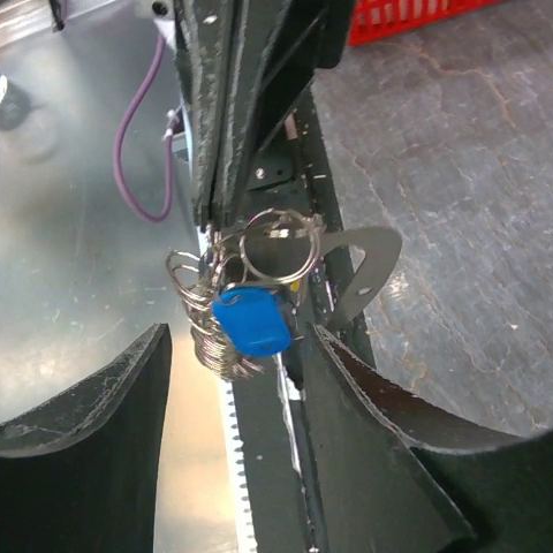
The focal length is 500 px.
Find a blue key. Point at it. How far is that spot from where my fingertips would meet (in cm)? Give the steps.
Where the fingertips would meet: pixel (235, 336), depth ≈ 14.9 cm
Blue key: pixel (245, 308), depth ≈ 16.6 cm
Forward = object depth − fingertip depth = 16.6 − 14.9 = 1.7 cm
Right of the fingertips ≈ 0.3 cm
Down from the fingertips ≈ -0.7 cm
Distance = √(forward² + right² + down²) = √(1.7² + 0.3² + (-0.7)²) = 1.9 cm
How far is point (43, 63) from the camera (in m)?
0.699
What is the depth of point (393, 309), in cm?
47.0
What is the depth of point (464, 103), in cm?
50.5
